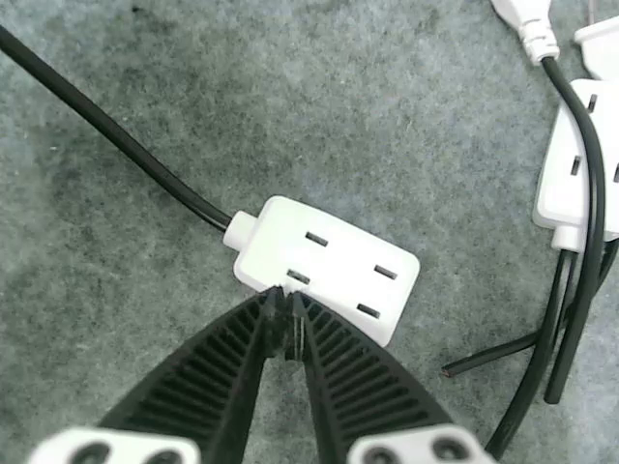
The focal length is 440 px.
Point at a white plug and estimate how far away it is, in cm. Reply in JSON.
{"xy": [297, 246], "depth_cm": 13.3}
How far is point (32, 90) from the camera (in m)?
0.139
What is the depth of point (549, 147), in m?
0.152
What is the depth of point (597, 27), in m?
0.165
